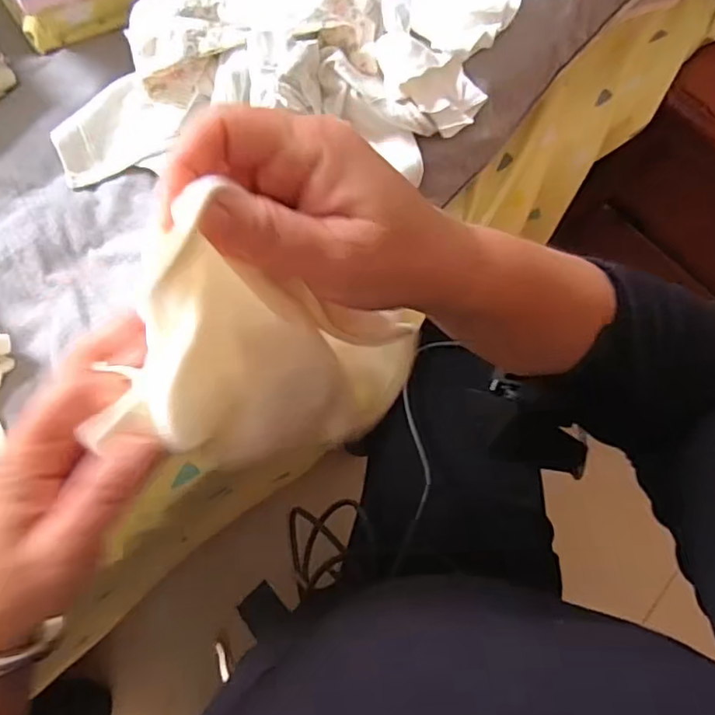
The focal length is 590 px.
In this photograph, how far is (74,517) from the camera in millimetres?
220

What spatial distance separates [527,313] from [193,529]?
1.856 ft

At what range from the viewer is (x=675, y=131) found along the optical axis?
2.609 feet

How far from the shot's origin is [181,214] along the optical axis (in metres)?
0.165

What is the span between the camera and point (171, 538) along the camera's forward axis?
0.678 m

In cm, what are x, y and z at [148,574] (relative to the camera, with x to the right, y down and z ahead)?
(-24.3, 24.6, 69.9)

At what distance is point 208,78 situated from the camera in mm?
492

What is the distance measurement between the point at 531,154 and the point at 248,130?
0.542 meters

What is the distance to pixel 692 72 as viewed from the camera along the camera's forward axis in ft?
2.477

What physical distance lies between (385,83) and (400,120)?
3.7 cm

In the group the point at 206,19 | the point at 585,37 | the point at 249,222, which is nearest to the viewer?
the point at 249,222

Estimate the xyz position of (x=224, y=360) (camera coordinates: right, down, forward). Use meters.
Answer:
(-0.043, 0.000, 0.190)

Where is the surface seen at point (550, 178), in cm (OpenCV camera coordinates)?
(21.8, -20.6, 65.7)

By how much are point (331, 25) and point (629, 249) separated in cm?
62.2

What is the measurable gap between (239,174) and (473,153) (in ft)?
1.379

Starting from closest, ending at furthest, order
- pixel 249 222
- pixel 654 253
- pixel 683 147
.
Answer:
pixel 249 222, pixel 683 147, pixel 654 253

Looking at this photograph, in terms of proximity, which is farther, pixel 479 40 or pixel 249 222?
pixel 479 40

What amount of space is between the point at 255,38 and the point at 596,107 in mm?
418

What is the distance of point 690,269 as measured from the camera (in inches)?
34.02

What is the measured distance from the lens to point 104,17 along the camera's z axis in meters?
0.548

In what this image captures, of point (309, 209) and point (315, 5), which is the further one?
point (315, 5)

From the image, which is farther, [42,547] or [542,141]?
[542,141]

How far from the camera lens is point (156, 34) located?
1.552 feet
